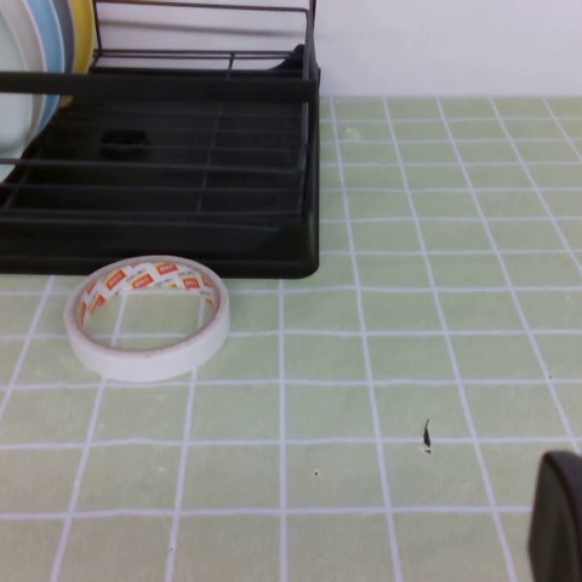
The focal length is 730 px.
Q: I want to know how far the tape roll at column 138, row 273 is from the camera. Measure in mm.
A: 429 millimetres from the camera.
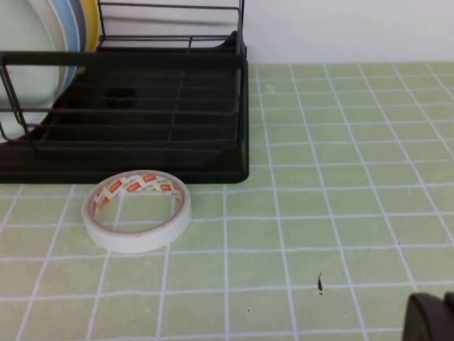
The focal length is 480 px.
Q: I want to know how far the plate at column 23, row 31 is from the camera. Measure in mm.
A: 455 millimetres from the camera.
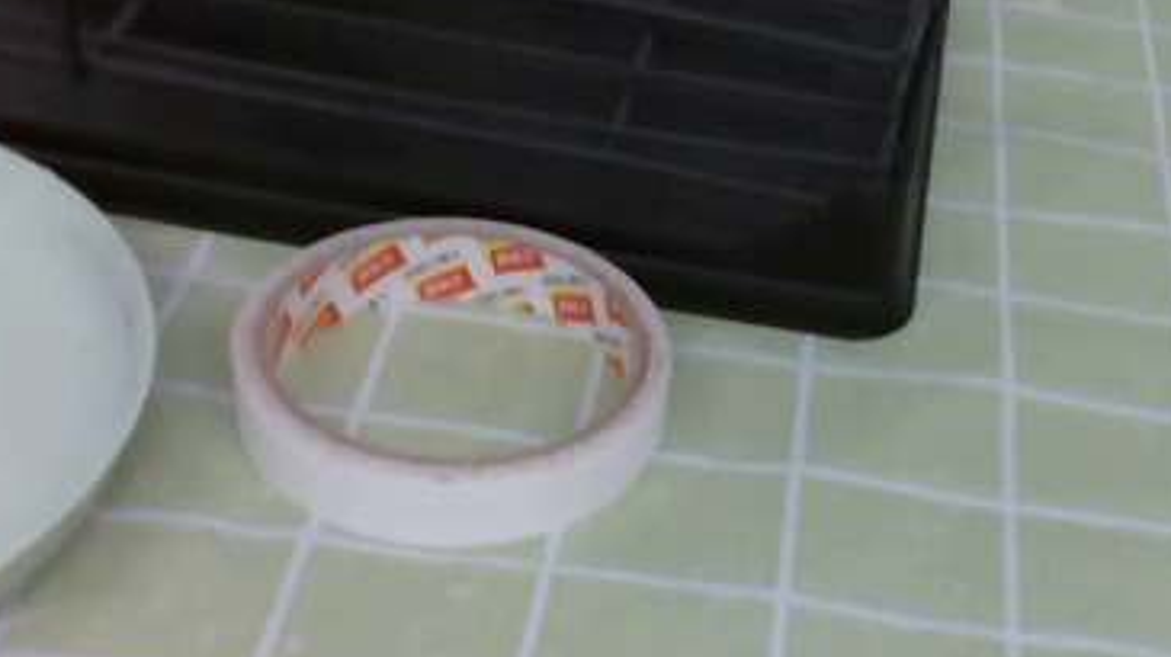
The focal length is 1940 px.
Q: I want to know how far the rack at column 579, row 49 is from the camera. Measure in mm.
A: 483 millimetres from the camera.
